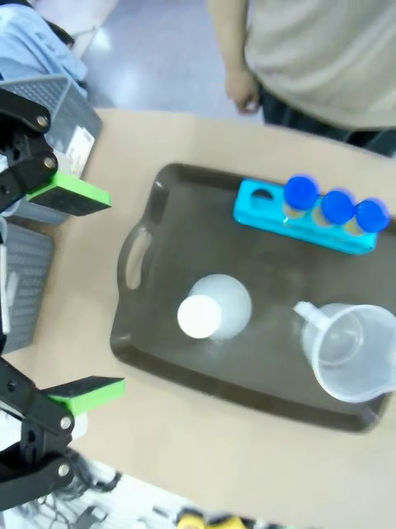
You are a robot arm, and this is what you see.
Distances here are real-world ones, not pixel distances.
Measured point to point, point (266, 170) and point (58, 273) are 363 mm apart.
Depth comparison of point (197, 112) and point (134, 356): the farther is point (197, 112).
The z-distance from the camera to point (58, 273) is 463 mm.
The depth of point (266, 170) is 395 mm.
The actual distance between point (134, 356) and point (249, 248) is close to 218 mm.
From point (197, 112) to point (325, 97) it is 1188 mm.
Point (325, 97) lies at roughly 375 mm from the camera.
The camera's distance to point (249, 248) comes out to 390 mm.
